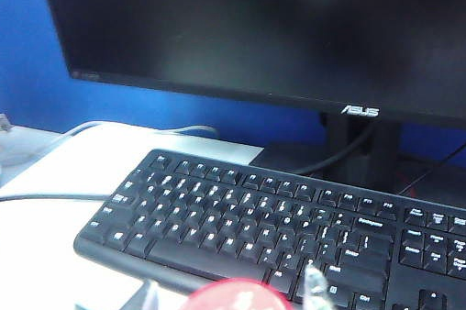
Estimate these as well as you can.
Seen in this image, does the keyboard @ [416, 270] lie left or right of the gripper? Answer: right
Does the dark monitor @ [391, 12] have to move left or right to be centred horizontally in the picture? Answer: left
The keyboard @ [416, 270] doesn't move. Which direction in the frame, up or down, does the dark monitor @ [391, 12] have to travel to reach it? Answer: down
